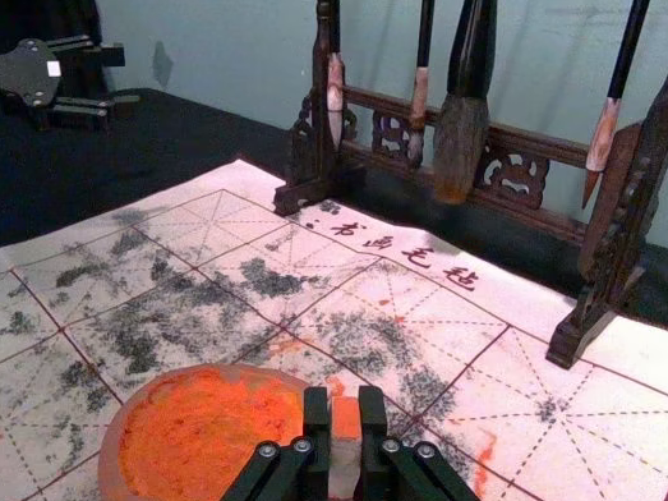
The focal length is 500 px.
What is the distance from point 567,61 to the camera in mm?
384

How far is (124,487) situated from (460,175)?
245mm

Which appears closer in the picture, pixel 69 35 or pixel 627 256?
pixel 627 256

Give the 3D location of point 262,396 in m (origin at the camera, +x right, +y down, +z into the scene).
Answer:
(-0.035, 0.072, 0.248)

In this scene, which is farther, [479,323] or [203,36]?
[203,36]

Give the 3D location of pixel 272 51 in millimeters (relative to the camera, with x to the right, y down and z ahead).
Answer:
(-75, -243, 606)

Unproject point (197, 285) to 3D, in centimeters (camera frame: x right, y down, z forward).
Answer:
(-9.6, 2.5, 35.2)

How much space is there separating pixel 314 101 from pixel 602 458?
0.312 meters

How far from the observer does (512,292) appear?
0.336m

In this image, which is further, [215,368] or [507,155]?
[507,155]

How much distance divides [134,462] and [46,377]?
9.9cm

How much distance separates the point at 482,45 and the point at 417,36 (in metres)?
0.206

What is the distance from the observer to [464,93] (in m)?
0.290

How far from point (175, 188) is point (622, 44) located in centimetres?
39.1

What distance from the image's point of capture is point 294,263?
1.227ft

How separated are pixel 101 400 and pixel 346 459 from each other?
0.577ft

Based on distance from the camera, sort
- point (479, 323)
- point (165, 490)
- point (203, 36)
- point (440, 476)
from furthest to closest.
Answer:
point (203, 36), point (479, 323), point (165, 490), point (440, 476)

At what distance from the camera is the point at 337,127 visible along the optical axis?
0.404 m

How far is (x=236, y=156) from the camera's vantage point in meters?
0.559

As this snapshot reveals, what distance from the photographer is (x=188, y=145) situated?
59.7 cm

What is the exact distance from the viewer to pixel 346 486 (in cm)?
14.8

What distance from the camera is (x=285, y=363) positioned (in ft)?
0.938

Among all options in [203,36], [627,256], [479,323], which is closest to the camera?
[627,256]
